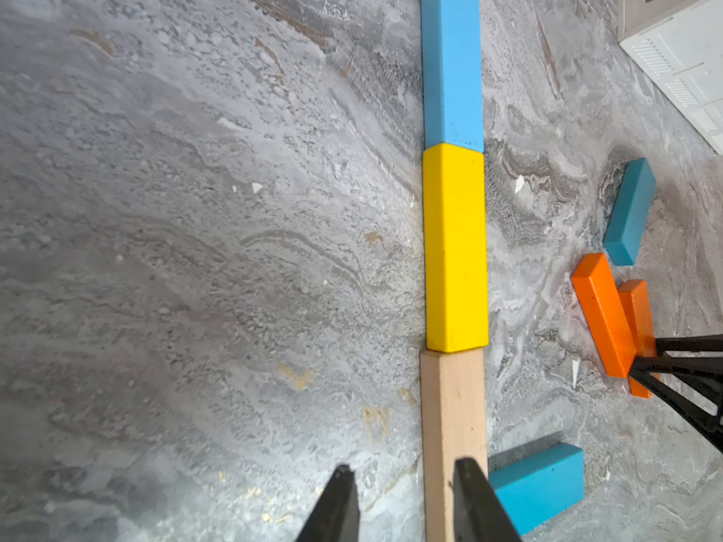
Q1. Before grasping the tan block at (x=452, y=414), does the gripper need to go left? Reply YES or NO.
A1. NO

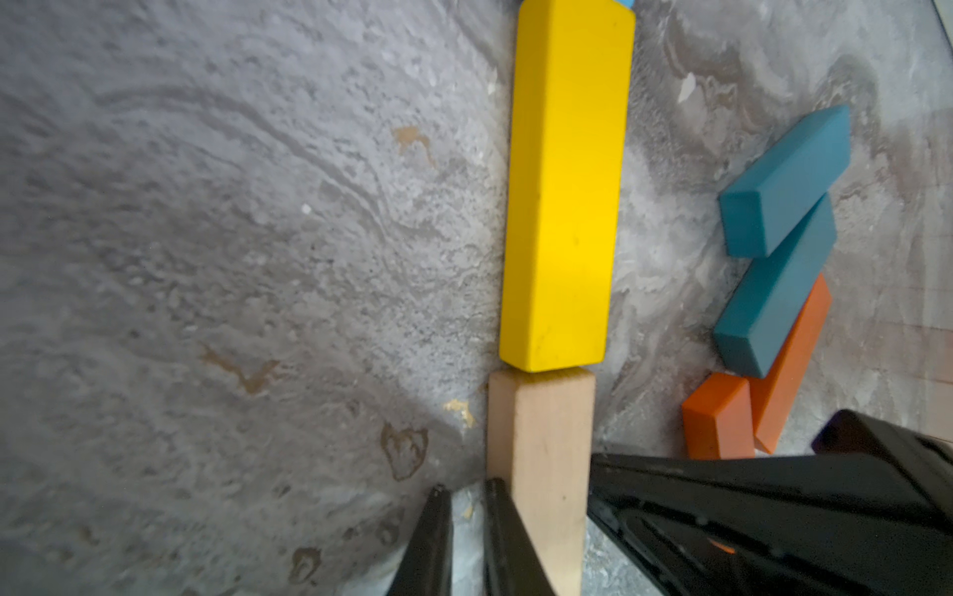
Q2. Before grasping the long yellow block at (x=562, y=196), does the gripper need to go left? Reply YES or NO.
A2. NO

